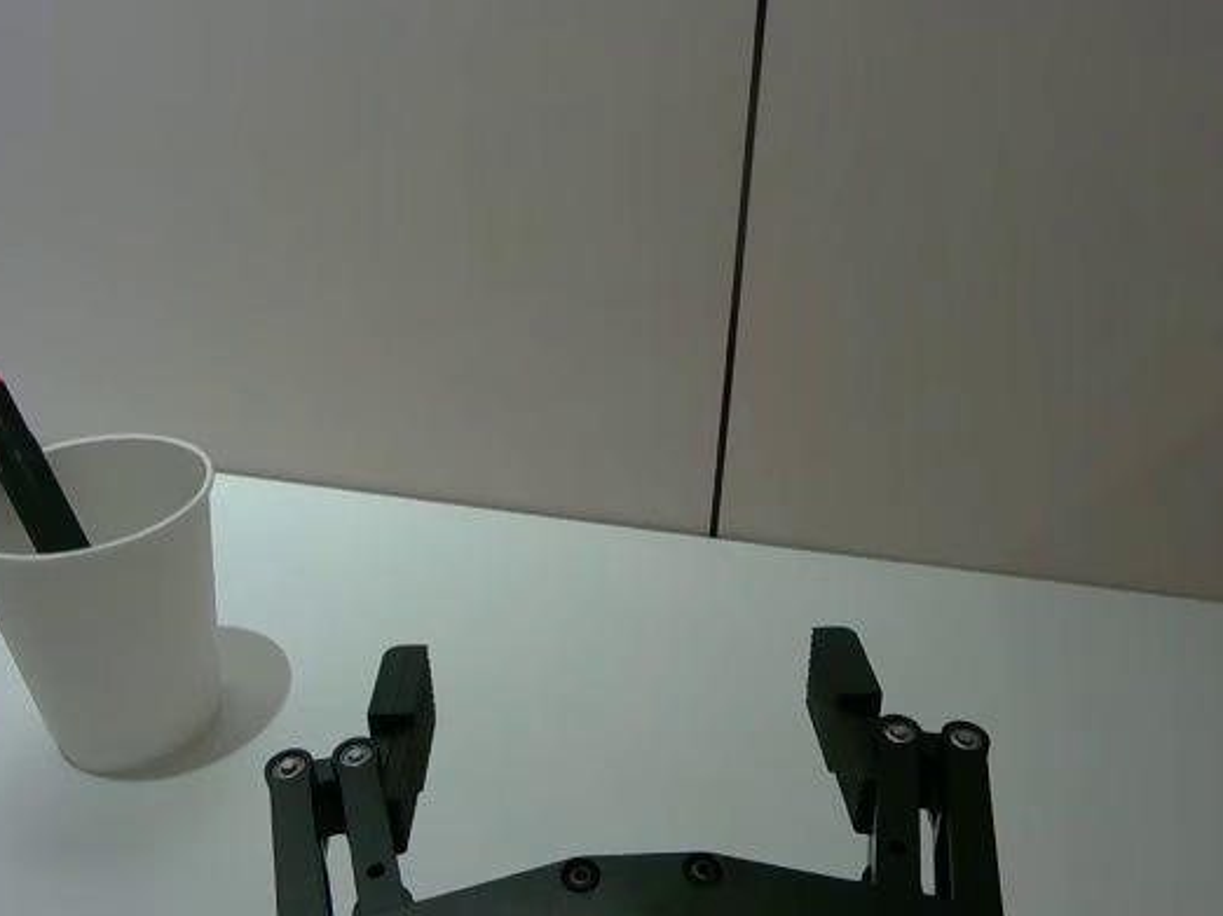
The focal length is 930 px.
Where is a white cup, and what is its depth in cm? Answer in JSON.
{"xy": [106, 626], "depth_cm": 32.4}
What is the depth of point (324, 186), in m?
0.483
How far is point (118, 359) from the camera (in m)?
0.553
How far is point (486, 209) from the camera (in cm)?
47.3
